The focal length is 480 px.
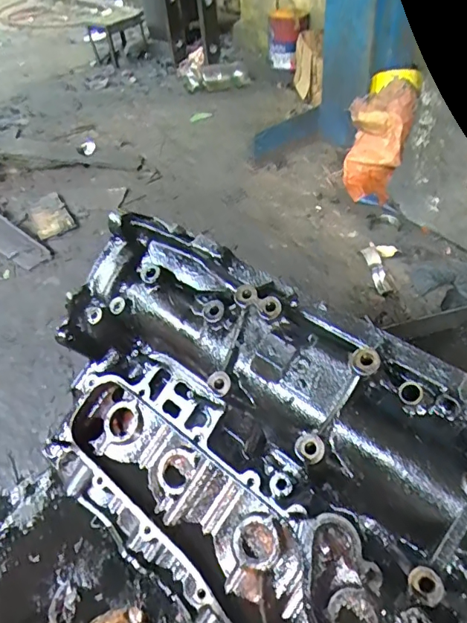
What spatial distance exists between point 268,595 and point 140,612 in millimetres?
292

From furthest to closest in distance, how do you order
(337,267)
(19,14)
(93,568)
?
(19,14) → (337,267) → (93,568)

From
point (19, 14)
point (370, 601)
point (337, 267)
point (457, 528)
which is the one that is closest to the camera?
point (457, 528)

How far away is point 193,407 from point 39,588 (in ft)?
1.286

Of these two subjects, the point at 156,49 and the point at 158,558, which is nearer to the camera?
the point at 158,558

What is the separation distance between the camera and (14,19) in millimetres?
1796

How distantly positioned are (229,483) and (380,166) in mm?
1065

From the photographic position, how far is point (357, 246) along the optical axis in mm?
1123

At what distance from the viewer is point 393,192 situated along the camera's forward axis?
122.1cm

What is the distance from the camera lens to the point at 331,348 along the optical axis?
420 millimetres

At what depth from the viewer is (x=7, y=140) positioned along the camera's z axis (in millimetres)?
1619

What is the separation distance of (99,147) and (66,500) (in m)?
1.081

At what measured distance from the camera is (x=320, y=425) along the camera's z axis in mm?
397

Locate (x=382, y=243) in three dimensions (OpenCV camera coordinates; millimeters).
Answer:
(348, -159, 1112)

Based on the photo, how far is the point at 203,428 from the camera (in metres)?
0.503

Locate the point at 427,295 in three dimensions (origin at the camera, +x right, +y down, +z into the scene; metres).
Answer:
(0.407, -0.034, 1.000)

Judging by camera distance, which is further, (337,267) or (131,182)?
(131,182)

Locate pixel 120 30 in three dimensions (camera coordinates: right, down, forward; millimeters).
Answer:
(-450, -1113, 1890)

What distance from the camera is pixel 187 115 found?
1.650 metres

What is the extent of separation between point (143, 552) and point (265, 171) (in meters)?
1.078

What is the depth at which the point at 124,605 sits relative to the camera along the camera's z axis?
2.110ft

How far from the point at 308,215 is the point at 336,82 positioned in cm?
42.2
